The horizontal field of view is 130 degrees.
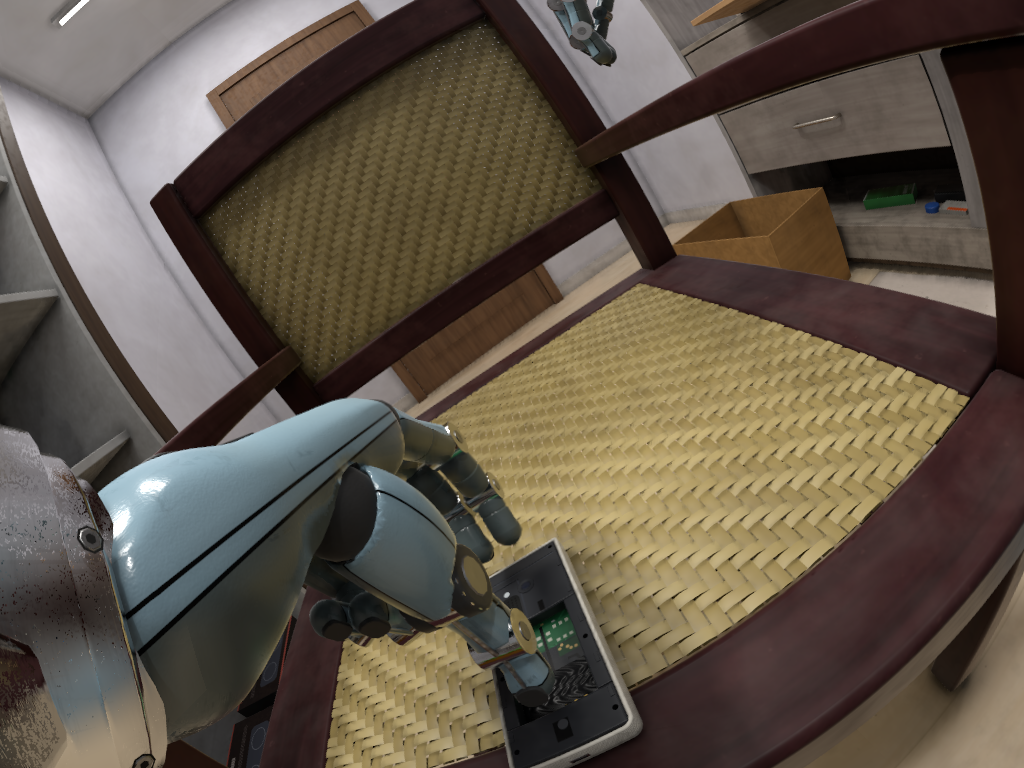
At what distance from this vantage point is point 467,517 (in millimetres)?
223

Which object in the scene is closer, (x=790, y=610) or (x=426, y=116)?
(x=790, y=610)

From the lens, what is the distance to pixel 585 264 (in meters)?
2.443

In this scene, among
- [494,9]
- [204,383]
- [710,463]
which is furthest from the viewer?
[204,383]

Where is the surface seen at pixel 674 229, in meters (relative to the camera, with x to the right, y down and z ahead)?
(0.924, -0.878, 2.356)

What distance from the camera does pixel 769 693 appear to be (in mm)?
112

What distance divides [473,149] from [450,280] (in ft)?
0.537

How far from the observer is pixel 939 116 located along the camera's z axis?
498 millimetres

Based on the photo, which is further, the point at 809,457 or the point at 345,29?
the point at 345,29

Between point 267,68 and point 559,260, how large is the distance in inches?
76.33

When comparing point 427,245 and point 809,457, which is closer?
point 809,457

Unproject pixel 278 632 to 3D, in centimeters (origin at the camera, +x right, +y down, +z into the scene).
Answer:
(-3.9, 4.2, 6.1)

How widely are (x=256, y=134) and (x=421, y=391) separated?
1.930 metres

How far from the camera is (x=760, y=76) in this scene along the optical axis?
0.178 metres

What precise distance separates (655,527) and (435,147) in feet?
1.551

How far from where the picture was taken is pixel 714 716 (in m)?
0.117

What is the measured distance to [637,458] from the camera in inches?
10.68

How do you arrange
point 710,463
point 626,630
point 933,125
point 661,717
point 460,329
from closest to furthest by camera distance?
1. point 661,717
2. point 626,630
3. point 710,463
4. point 933,125
5. point 460,329

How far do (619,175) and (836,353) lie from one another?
367mm

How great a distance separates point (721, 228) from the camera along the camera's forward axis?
1.231 metres

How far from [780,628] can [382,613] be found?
0.468 feet

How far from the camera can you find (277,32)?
1.678 metres

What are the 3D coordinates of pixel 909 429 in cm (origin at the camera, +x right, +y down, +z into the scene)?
(18.7, 2.1, 15.4)
